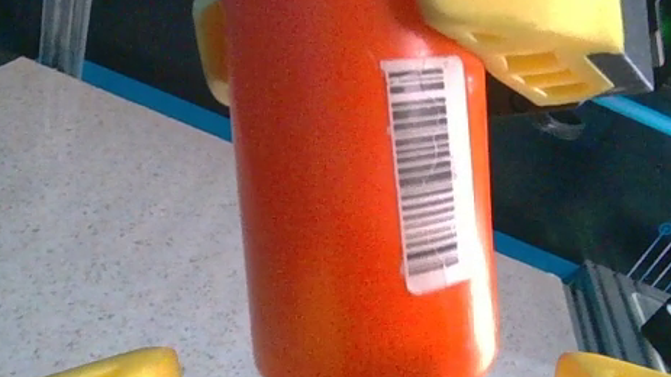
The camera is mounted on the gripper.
<question>Could you estimate the x, y, z coordinates of the orange bottle relative to the camera? I'd like them in mm, and the axes are x right, y down, z forward.</question>
<answer>(0, -11, 91)</answer>
<question>Write the position of the barcode label relative to the camera as x, y, z, in mm, using the axes x right, y down, z forward.</question>
<answer>(11, -13, 93)</answer>
